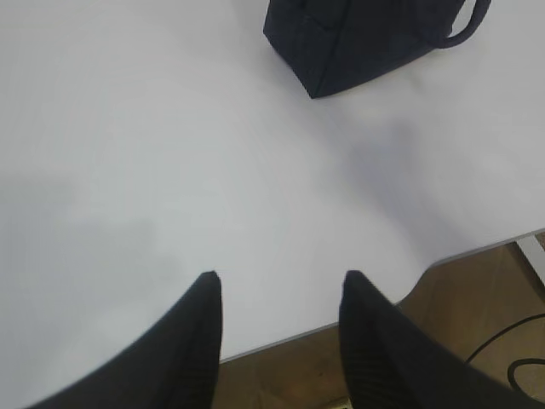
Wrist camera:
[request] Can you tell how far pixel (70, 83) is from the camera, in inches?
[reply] 20.5 inches.
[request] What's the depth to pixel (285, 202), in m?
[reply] 0.444 meters.
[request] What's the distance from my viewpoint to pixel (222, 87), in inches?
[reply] 20.7 inches.
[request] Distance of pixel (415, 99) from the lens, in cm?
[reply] 52.2 centimeters.
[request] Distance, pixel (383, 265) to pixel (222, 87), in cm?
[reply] 28.8 centimeters.
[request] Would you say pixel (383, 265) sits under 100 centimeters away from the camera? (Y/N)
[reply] Y.
